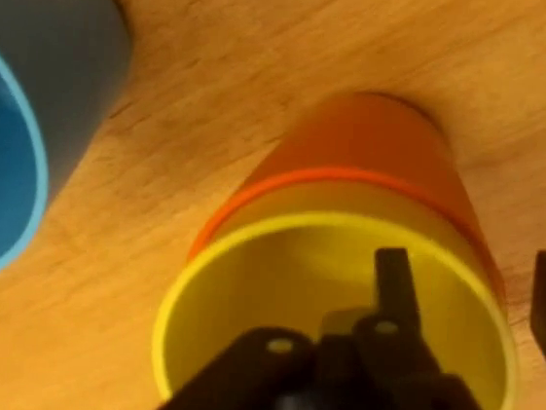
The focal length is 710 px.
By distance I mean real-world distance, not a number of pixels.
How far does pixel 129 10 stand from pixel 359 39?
0.240ft

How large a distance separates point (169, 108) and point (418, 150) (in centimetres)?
9.7

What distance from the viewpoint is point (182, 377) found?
164 mm

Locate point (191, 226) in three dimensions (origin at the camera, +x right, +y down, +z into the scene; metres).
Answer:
(-0.029, 0.008, 0.266)

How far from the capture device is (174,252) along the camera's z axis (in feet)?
0.896

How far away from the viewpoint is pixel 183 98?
242 mm

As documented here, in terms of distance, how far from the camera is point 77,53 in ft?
0.626

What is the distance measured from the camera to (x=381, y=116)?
7.98 inches

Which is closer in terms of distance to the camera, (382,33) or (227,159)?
(382,33)

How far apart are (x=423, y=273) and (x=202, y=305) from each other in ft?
0.223

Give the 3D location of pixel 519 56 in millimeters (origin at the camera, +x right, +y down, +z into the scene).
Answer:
(75, -45, 213)

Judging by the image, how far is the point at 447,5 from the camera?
8.29 inches

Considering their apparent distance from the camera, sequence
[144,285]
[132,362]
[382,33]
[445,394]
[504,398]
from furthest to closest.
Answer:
[132,362], [144,285], [382,33], [504,398], [445,394]

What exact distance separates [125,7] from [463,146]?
117mm

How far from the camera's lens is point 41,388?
0.321 metres

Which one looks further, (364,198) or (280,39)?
(280,39)

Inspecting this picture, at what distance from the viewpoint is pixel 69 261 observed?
28.5cm

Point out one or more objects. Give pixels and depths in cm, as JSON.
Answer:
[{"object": "yellow cup", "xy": [289, 277], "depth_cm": 22.1}]
